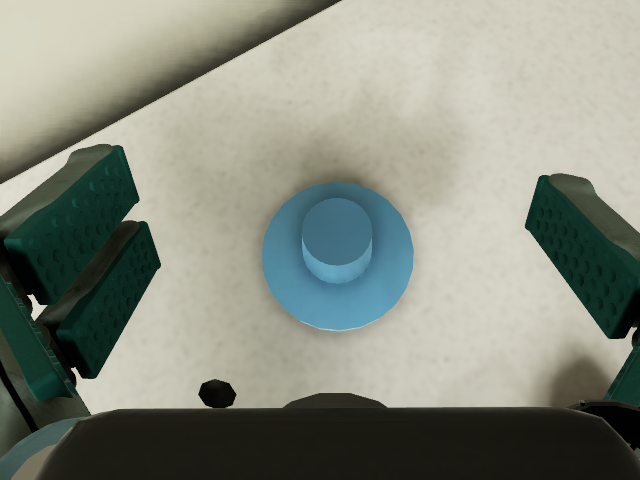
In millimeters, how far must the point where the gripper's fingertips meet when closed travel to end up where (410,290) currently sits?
103

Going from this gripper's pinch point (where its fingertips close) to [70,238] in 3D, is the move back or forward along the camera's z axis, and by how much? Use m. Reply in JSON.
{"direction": "back", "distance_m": 0.034}

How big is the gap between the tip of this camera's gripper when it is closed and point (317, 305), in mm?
62

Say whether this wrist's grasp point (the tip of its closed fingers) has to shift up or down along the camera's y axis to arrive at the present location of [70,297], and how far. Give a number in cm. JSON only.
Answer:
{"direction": "down", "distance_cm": 2.5}

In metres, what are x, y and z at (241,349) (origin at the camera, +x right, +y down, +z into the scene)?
(-0.040, 0.056, 0.214)

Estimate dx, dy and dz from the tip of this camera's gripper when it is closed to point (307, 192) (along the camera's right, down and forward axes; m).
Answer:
(-0.010, -0.011, 0.064)

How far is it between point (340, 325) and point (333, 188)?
6.2 centimetres

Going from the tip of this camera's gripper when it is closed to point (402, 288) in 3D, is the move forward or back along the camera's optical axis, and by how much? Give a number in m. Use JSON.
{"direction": "forward", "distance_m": 0.050}

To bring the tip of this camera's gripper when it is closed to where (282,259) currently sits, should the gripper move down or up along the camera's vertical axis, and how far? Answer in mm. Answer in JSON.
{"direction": "down", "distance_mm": 19}

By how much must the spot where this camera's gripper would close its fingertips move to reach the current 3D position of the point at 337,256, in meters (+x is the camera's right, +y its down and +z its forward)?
(0.002, 0.017, 0.021)

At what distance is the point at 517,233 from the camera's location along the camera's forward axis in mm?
224

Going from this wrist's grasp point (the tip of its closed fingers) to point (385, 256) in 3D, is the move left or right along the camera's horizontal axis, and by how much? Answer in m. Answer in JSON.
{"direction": "right", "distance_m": 0.024}

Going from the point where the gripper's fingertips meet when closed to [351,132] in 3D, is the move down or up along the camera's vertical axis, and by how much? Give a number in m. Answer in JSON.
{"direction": "up", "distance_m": 0.051}

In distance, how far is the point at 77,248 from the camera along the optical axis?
0.331ft

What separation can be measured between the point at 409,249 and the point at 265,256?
64 millimetres

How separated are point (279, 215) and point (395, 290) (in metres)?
0.062

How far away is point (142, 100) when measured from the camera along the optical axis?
27.6 centimetres

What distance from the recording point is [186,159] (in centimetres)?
24.4

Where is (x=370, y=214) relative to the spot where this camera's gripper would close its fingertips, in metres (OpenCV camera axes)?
(0.018, 0.000, 0.056)

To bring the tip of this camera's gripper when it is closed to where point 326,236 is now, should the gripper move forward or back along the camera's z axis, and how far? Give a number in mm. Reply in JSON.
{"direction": "forward", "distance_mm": 23}
